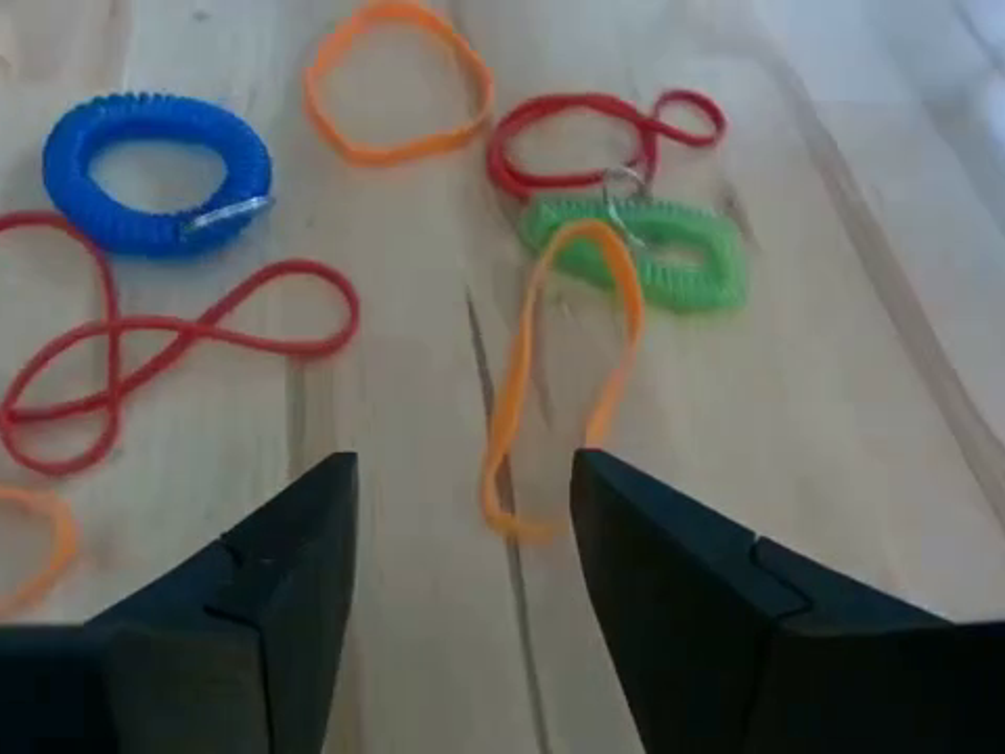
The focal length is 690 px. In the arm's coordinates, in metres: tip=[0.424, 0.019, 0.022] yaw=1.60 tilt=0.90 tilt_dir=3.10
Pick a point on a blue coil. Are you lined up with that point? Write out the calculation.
Blue coil: at (114, 118)
Going straight down, the gripper lands at: (451, 549)
Offset right in the picture ≈ -0.085 m
Offset up in the picture ≈ 0.102 m
Picture right, in the arm's axes = (cos(yaw), sin(yaw)) = (cos(1.60), sin(1.60)) = (-0.029, 1.000)
Picture up, in the arm's axes = (-sin(yaw), cos(yaw)) = (-1.000, -0.029)
Move = offset right · picture right + offset up · picture up = -0.085 · (-0.029, 1.000) + 0.102 · (-1.000, -0.029) = (-0.100, -0.088) m
Goal = tip + move = (0.424, 0.019) + (-0.100, -0.088) = (0.324, -0.069) m
Length of the move = √((-0.100)² + (-0.088)²) = 0.133 m
Lined up (within 0.02 m)? 0.133 ≥ 0.02, so no
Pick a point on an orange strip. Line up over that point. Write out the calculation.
Orange strip: at (509, 524)
Going straight down, the gripper lands at: (451, 549)
Offset right in the picture ≈ 0.012 m
Offset up in the picture ≈ 0.006 m
Picture right, in the arm's axes = (cos(yaw), sin(yaw)) = (cos(1.60), sin(1.60)) = (-0.029, 1.000)
Picture up, in the arm's axes = (-sin(yaw), cos(yaw)) = (-1.000, -0.029)
Move = offset right · picture right + offset up · picture up = 0.012 · (-0.029, 1.000) + 0.006 · (-1.000, -0.029) = (-0.006, 0.012) m
Goal = tip + move = (0.424, 0.019) + (-0.006, 0.012) = (0.418, 0.031) m
Length of the move = √((-0.006)² + 0.012²) = 0.013 m
Lined up already (within 0.02 m)? 0.013 < 0.02, so yes
